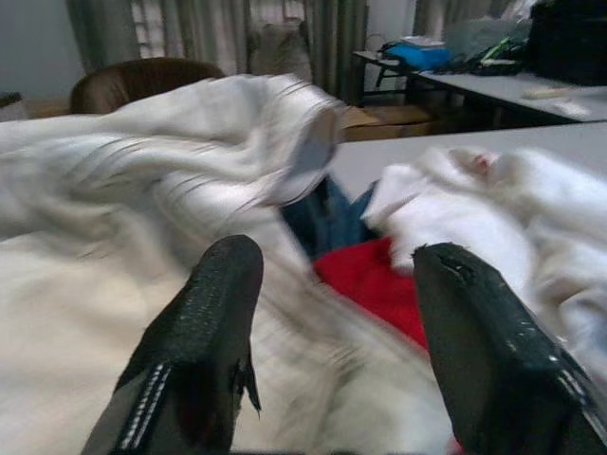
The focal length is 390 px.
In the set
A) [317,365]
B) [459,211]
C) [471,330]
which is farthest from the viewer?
[459,211]

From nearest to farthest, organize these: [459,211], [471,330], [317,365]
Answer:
1. [471,330]
2. [317,365]
3. [459,211]

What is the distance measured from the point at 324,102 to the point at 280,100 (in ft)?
0.09

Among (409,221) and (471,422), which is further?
(409,221)

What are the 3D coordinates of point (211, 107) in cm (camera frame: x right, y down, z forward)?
(-5.3, -7.0, 22.1)

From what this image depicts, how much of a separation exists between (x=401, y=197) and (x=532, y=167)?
0.312 ft

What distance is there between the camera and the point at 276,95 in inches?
9.06

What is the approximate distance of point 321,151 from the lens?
24.7cm

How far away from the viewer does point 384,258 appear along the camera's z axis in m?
0.26

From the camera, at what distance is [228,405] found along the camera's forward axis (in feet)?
0.23

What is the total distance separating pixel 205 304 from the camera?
0.222 feet

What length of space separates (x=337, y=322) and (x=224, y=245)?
0.14 m

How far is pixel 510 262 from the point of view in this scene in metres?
0.21

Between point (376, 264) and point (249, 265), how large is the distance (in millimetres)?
174

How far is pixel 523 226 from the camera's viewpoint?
0.806ft

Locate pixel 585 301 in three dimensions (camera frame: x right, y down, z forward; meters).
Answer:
(0.134, 0.033, 0.183)

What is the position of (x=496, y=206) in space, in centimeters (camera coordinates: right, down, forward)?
(13.9, -1.8, 27.8)

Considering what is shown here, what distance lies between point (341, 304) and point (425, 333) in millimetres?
133

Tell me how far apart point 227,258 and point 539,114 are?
44.07 inches

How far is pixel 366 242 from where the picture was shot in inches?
10.98

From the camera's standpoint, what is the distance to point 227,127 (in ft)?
0.73

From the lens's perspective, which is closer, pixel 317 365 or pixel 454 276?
pixel 454 276
